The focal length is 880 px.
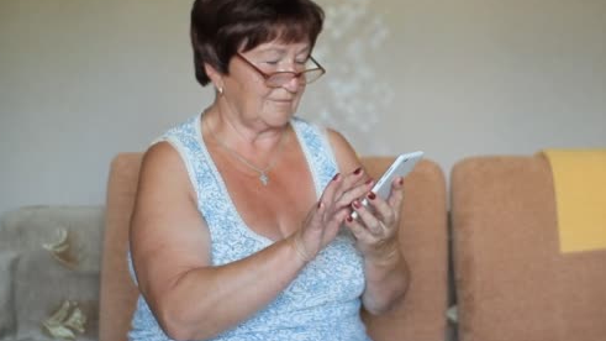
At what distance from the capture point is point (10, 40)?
105 inches

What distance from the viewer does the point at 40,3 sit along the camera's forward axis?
2675mm

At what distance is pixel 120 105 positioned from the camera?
270cm

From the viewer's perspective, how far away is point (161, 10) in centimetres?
269

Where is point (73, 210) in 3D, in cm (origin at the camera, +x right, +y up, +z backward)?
(-57, -10, -218)

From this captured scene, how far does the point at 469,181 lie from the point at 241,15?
2.40 feet

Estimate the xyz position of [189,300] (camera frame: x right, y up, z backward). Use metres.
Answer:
(-0.19, -0.22, -1.49)

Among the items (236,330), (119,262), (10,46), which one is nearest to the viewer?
(236,330)

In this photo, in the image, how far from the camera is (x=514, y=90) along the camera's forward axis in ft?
8.99

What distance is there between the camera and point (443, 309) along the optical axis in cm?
204

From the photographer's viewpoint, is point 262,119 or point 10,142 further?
point 10,142

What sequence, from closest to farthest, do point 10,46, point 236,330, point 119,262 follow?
point 236,330 → point 119,262 → point 10,46

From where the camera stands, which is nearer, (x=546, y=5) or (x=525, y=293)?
(x=525, y=293)

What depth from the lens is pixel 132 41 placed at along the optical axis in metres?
2.69

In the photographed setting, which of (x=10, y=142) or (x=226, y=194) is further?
(x=10, y=142)

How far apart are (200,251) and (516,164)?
0.88 m

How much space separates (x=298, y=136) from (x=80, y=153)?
1.06 metres

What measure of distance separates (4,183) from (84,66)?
441mm

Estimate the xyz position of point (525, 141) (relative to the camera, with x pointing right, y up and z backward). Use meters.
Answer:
(0.70, 0.09, -2.76)

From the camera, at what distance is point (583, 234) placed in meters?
2.07

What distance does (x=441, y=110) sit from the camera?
2.74m

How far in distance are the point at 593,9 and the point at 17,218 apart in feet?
5.98

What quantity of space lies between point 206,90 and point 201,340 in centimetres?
129
